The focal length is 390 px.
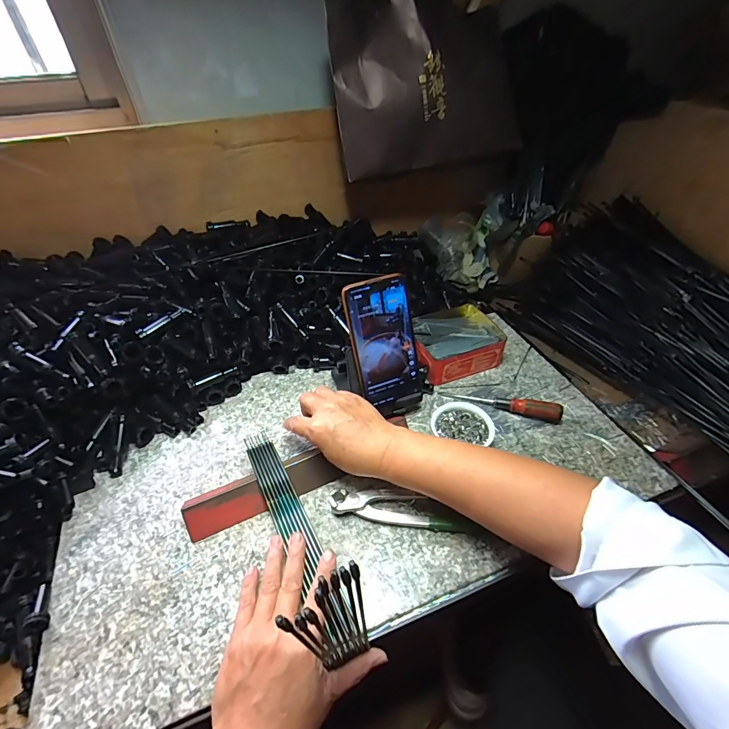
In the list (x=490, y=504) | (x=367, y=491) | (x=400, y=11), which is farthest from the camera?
(x=400, y=11)

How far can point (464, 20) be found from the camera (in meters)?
0.599

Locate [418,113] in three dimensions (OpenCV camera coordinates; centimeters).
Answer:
(8.0, -37.0, 57.3)

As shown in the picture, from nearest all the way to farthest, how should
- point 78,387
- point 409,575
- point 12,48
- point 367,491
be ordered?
1. point 409,575
2. point 367,491
3. point 78,387
4. point 12,48

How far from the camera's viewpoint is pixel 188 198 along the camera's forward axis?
617 mm

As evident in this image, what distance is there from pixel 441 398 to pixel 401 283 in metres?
0.176

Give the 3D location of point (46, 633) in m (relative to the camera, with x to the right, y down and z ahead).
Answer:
(-0.278, 0.235, 0.340)

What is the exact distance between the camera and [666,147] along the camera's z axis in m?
0.670

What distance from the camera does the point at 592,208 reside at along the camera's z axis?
0.721 meters

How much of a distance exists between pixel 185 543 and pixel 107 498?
117 mm

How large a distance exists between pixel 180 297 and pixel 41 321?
171 millimetres

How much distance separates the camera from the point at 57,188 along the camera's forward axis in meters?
0.553

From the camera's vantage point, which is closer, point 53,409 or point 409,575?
point 409,575

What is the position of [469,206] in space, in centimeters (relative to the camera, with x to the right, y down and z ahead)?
(20.5, -30.7, 75.6)

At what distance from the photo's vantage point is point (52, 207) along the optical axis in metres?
0.563

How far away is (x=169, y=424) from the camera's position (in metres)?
0.490

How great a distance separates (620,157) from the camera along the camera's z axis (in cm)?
75.4

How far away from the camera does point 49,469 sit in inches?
16.50

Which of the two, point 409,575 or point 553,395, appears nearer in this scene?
point 409,575

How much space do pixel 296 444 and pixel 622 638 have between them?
0.348 meters

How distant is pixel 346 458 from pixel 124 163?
527mm

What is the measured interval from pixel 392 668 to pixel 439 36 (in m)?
1.179

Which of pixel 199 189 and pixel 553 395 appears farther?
pixel 199 189
